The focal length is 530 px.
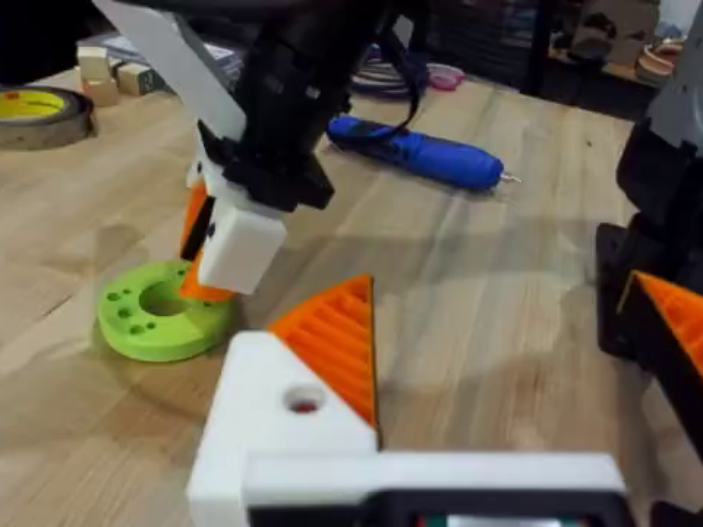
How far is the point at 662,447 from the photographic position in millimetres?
344

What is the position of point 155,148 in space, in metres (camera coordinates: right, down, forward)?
(-0.210, -0.124, 0.587)

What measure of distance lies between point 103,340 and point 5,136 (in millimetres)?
302

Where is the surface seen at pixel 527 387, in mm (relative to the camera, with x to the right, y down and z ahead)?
(126, 88, 373)

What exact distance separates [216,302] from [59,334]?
0.103 m

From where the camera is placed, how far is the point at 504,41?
1.537 metres

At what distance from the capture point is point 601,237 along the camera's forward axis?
0.533 metres

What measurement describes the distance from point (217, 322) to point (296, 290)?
0.080 m

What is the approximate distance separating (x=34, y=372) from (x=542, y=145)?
64.7cm

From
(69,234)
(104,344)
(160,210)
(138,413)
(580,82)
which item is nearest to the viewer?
(138,413)

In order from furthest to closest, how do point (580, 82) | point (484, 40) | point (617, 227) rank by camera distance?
1. point (580, 82)
2. point (484, 40)
3. point (617, 227)

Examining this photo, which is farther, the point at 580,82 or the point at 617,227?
the point at 580,82

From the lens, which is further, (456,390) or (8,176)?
(8,176)

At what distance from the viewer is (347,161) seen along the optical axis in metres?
0.616

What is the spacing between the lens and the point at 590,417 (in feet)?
1.171

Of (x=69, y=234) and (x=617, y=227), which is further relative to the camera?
(x=617, y=227)

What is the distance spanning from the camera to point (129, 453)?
0.990ft

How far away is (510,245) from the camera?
519 millimetres

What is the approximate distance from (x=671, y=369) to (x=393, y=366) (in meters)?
0.226

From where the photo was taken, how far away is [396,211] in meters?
0.541

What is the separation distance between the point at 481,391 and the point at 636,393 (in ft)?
0.392

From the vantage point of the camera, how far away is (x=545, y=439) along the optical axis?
33.9 cm

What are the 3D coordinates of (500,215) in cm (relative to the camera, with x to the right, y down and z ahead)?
(15.8, -5.1, 56.1)
